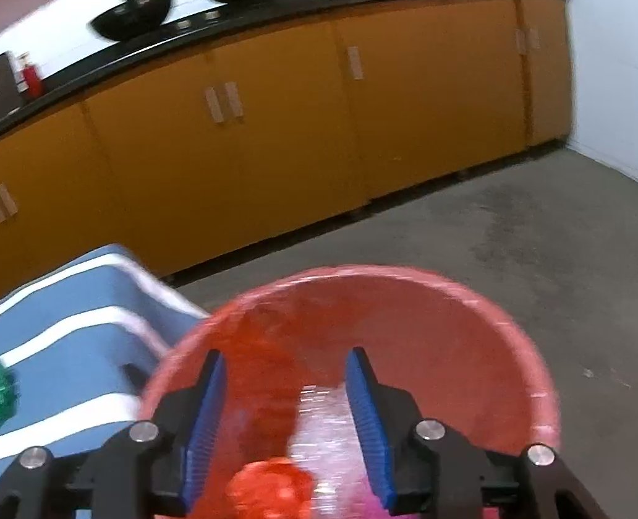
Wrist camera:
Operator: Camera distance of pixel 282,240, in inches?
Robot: Somewhere near 52.5 in.
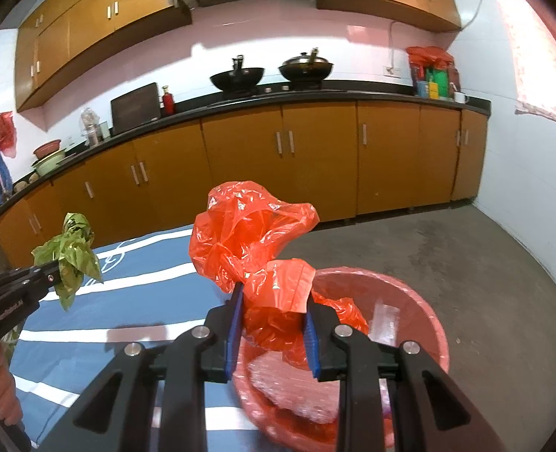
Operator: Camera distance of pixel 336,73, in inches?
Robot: Somewhere near 52.2 in.
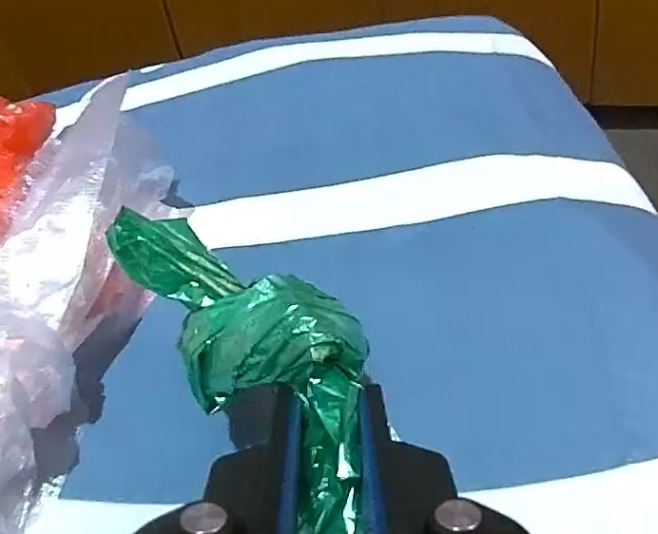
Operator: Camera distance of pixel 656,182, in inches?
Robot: Somewhere near 36.4 in.
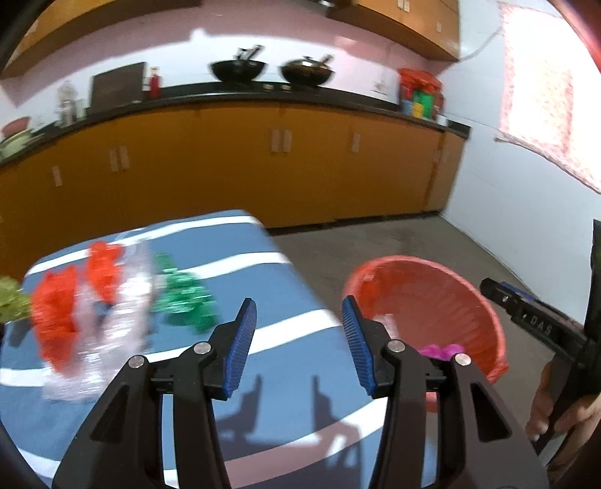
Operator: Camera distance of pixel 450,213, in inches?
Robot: Somewhere near 67.3 in.
